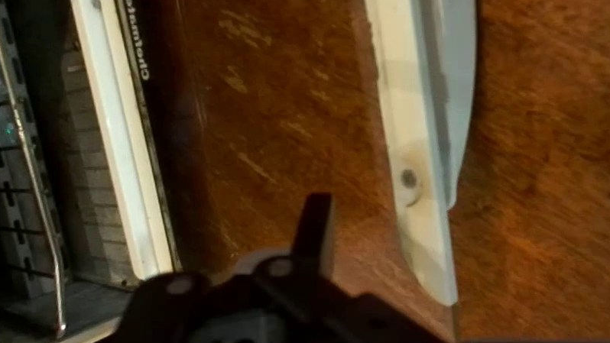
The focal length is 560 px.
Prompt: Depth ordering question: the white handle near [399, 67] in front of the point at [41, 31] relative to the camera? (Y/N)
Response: Y

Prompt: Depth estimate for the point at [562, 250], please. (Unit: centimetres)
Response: 17.4

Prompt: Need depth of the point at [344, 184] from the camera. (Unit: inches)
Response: 9.2

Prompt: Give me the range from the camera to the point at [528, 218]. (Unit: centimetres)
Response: 18.0

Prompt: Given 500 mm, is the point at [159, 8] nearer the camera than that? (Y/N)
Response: Y

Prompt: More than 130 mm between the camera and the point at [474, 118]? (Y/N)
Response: Y

